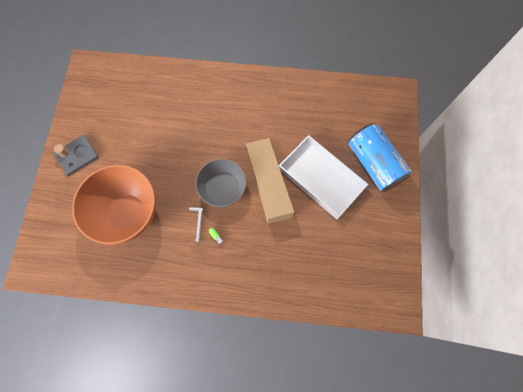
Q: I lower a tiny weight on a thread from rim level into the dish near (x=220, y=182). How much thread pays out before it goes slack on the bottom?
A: 0.03 metres
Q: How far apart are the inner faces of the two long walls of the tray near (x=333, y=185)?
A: 0.08 metres
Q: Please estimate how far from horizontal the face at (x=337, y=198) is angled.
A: 0°
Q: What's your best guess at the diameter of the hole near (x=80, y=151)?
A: 0.03 metres
